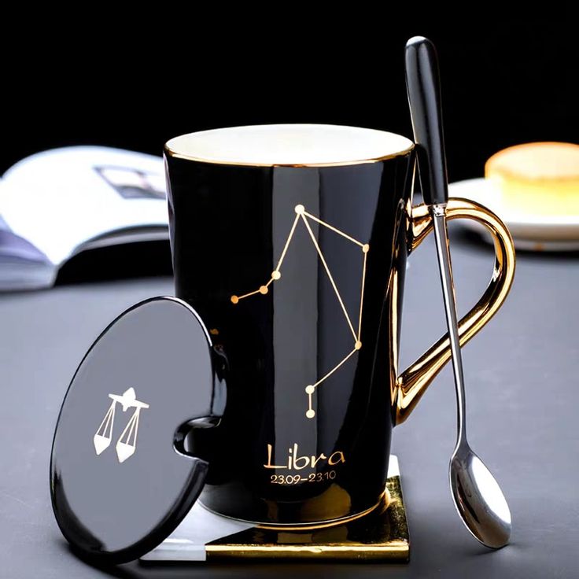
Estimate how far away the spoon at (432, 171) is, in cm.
75.2
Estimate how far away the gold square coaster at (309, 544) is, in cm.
73.9
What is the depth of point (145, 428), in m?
0.733
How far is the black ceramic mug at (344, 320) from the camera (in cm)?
73.5
